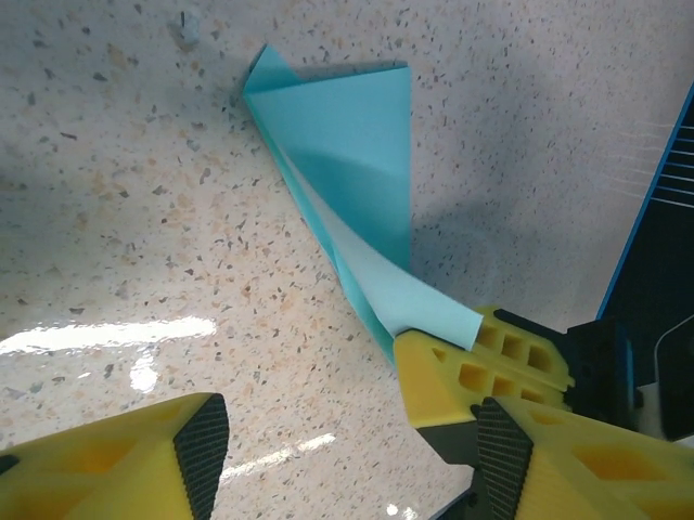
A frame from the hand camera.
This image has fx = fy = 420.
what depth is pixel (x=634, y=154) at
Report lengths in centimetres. I'd estimate 46.2 cm.
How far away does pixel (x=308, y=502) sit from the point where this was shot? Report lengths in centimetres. Depth: 21.9 cm.
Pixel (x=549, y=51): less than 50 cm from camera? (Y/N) Y
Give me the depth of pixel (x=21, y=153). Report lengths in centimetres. Roughly 9.0 cm from the viewpoint.
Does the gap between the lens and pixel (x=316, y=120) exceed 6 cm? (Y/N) Y
